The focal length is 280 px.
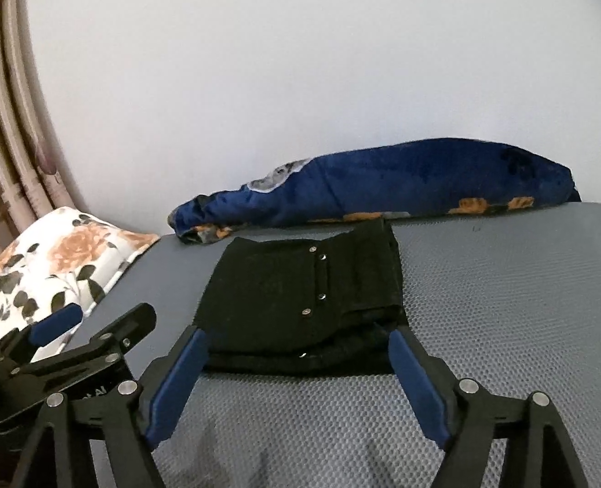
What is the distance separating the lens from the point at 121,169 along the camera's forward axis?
65.3 cm

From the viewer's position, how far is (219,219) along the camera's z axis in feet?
1.833

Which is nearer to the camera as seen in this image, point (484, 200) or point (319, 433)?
point (319, 433)

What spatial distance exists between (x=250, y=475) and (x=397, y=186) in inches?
17.73

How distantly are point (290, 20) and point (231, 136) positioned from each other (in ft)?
0.904

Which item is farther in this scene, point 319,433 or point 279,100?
point 279,100

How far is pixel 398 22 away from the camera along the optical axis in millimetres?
358

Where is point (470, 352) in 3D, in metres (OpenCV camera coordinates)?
(0.177, 0.111, 0.237)

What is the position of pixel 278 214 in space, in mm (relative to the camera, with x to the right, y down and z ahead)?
(-40, -54, 513)

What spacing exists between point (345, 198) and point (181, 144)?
404mm

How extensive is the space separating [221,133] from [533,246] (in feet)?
2.051

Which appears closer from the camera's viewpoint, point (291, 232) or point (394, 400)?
point (394, 400)

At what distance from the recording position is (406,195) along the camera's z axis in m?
0.445

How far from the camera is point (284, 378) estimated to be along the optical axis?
0.269m

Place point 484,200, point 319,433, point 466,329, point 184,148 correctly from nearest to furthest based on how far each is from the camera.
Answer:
point 319,433
point 466,329
point 484,200
point 184,148

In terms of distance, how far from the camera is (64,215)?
628 millimetres

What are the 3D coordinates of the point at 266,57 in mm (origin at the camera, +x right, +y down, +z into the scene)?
(-64, -356, 444)

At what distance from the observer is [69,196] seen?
721 millimetres

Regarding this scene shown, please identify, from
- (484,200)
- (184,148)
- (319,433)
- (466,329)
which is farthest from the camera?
(184,148)

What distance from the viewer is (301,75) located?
0.457 meters

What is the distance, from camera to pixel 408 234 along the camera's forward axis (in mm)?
430

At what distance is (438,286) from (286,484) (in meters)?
0.284

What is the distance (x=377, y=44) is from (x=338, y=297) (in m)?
0.436
